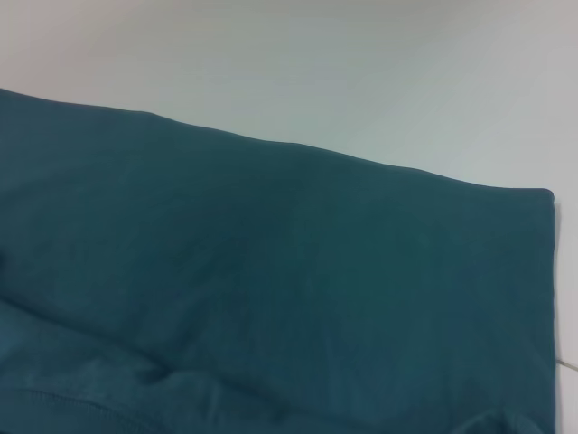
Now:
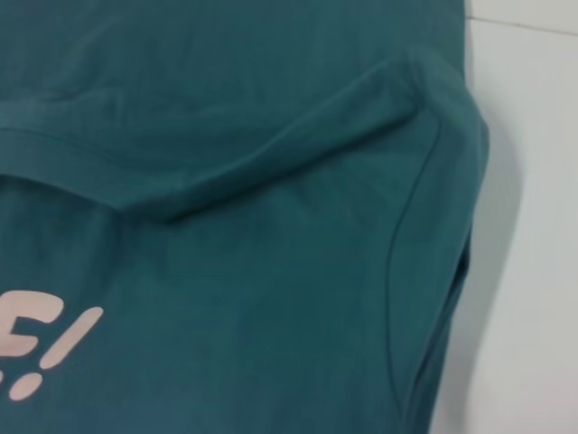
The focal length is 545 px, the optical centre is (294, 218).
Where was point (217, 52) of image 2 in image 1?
[314, 341]
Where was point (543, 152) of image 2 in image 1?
out of view
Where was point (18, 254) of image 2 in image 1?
out of view
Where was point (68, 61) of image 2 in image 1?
[170, 317]
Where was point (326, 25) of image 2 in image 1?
[424, 336]
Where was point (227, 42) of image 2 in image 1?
[325, 332]
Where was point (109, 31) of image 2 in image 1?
[214, 293]
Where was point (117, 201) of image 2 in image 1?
out of view
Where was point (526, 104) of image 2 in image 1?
out of view
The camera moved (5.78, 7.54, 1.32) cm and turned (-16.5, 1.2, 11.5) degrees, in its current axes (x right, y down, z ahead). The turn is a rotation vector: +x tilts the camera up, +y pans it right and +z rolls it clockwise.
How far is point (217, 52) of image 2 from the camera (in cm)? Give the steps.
In image 1: (314, 341)
Lens distortion: small
Without the rotation = (314, 341) rotated by (16.5, -1.2, -11.5) degrees = (310, 178)
Parallax in y = 178 - 52 = 126 px
Pixels from centre = 178 - 218 = -40 px
Depth = (focal length · move down - pixels from centre · move ahead) / parallax = (545 · 7.54 - (-40) · 1.32) / 126 = (4109.3 - (-52.8)) / 126 = 4162.1 / 126 = 33.0 cm
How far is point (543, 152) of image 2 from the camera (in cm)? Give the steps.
In image 1: out of view, so can't triangulate
Depth ≈ 28.3 cm
